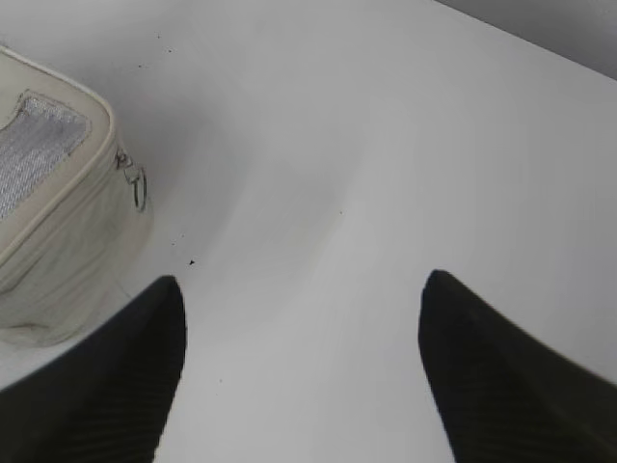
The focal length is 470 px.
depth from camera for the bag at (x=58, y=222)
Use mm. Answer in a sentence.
The camera is separated from the bag at (x=58, y=222) by 230 mm.
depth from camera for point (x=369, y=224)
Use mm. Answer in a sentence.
The camera is separated from point (x=369, y=224) by 381 mm.
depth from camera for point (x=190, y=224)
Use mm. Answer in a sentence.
The camera is separated from point (x=190, y=224) by 365 mm.
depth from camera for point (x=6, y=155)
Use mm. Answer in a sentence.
The camera is separated from point (x=6, y=155) by 239 mm.
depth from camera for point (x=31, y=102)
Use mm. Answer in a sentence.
The camera is separated from point (x=31, y=102) by 249 mm.
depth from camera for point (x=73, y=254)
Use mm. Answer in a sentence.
The camera is separated from point (x=73, y=254) by 250 mm.
